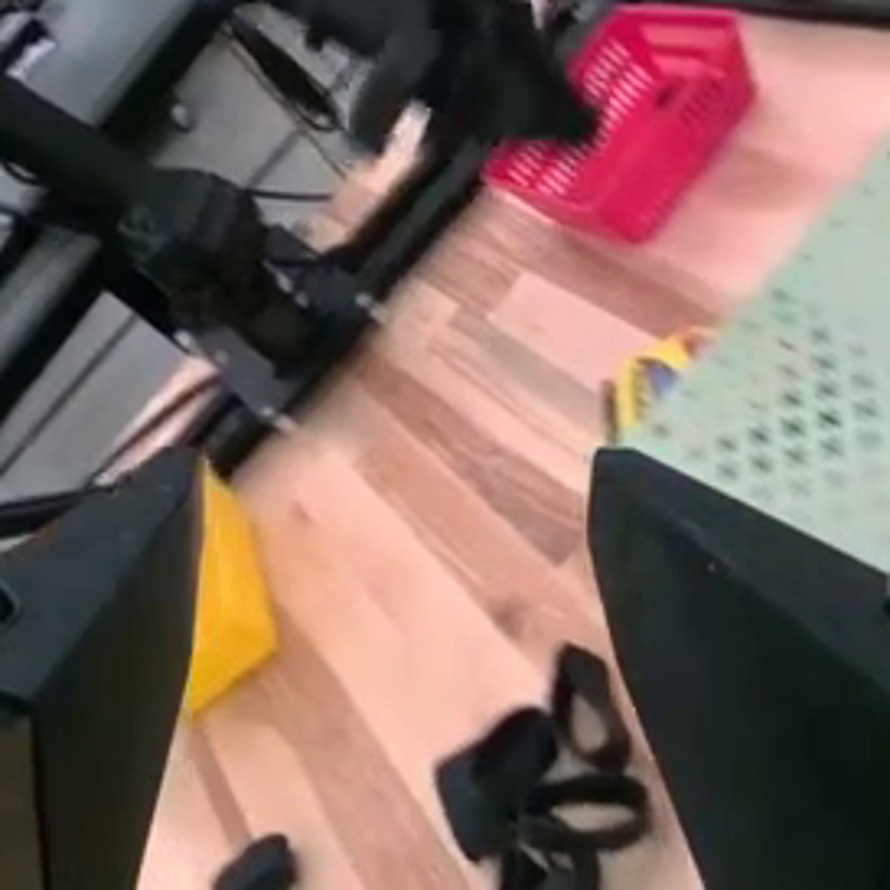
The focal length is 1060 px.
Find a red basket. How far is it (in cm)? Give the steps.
Pixel: (699, 76)
Edges: (555, 218), (721, 13)
Apparent size = √((721 − 555)² + (218 − 13)²) = 264 px
Real size ≈ 16.1 cm
Distance from the camera = focal length × real size / apparent size = 1060 × 16.1 / 264 = 64.6 cm
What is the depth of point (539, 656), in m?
0.52
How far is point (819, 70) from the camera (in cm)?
63.3
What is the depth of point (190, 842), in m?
0.61
